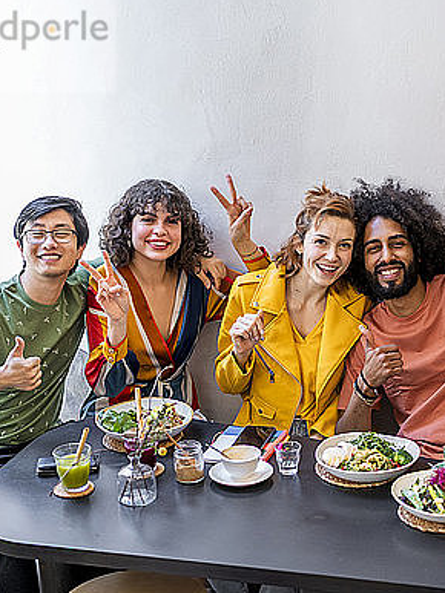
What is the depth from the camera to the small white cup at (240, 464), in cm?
242.6
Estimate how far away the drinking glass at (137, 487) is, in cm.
234.0
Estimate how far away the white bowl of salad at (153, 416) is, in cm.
272.3
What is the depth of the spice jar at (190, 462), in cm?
244.7
